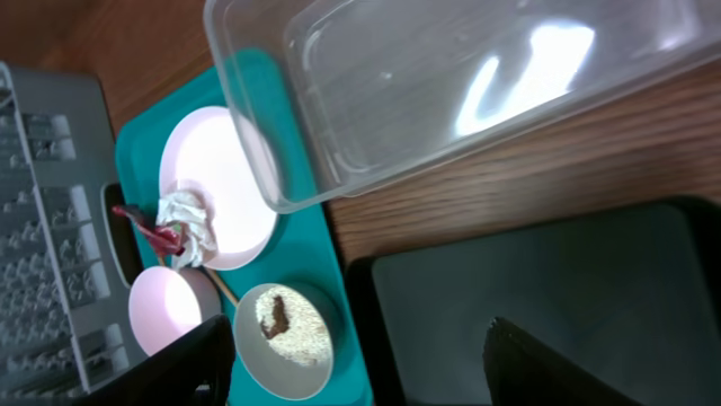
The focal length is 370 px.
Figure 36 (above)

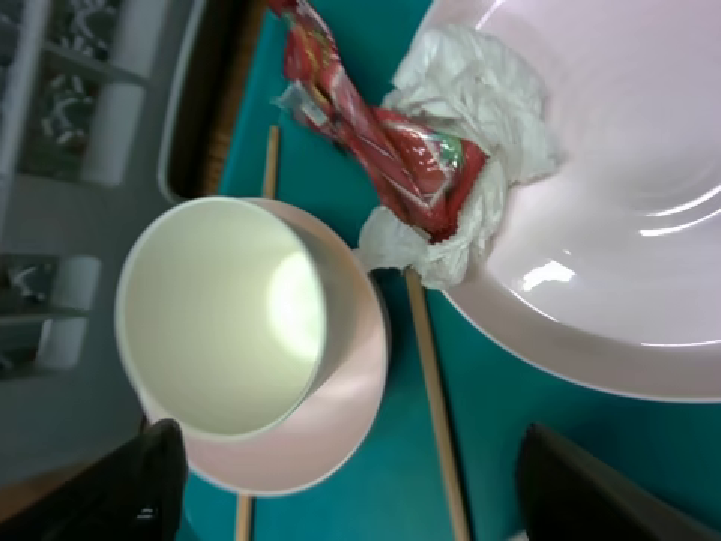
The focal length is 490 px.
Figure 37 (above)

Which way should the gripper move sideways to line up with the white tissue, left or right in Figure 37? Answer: Right.
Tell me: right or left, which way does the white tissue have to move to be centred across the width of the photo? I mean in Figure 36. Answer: Right.
